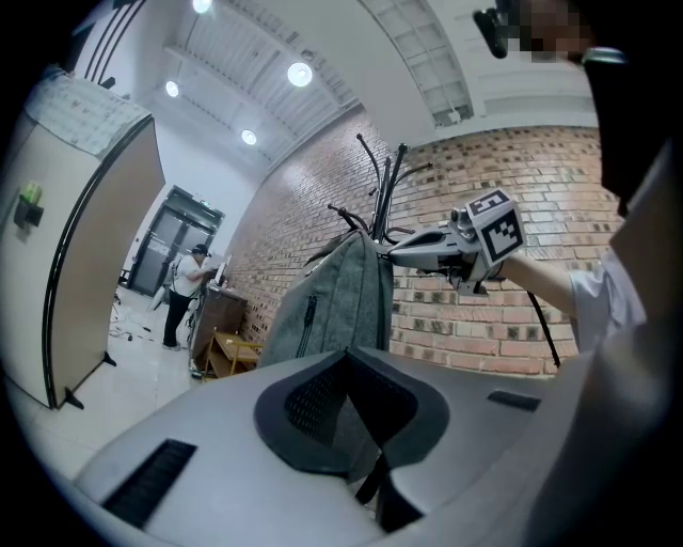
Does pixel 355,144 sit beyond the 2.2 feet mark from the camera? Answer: Yep
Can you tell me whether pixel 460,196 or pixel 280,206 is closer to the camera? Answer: Looks like pixel 460,196.
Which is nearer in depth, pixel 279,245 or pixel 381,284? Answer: Pixel 381,284, it seems.
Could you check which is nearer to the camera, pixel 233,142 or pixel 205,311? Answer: Pixel 205,311 sits closer.
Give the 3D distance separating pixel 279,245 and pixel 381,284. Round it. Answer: It's about 5 feet.
